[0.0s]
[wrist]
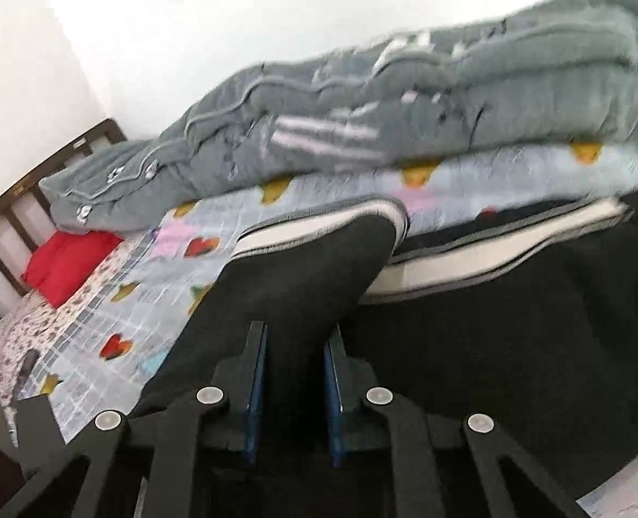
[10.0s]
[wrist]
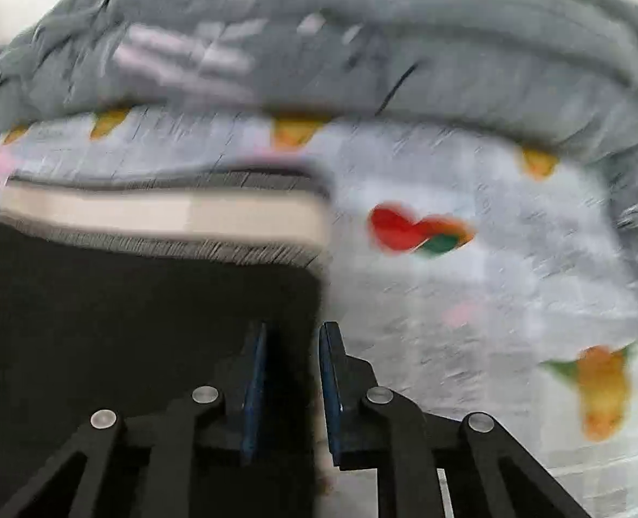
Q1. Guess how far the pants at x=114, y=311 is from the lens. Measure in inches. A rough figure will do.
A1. 6 inches from the camera.

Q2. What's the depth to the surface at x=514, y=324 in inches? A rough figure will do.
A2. About 7 inches.

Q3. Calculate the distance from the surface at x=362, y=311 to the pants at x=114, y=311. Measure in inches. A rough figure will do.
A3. About 5 inches apart.

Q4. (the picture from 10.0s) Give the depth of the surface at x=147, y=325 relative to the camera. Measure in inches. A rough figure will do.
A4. 5 inches.

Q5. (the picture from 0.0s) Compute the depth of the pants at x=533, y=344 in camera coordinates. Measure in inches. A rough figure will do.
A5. That's 7 inches.

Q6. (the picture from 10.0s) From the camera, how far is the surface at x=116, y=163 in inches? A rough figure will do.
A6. 12 inches or so.

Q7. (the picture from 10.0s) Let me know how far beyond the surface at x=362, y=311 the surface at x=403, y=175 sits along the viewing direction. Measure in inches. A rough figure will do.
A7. Just about 3 inches.

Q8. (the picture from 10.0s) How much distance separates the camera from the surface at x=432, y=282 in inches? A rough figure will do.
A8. 8 inches.

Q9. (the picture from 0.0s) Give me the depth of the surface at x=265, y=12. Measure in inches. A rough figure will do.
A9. Close to 24 inches.

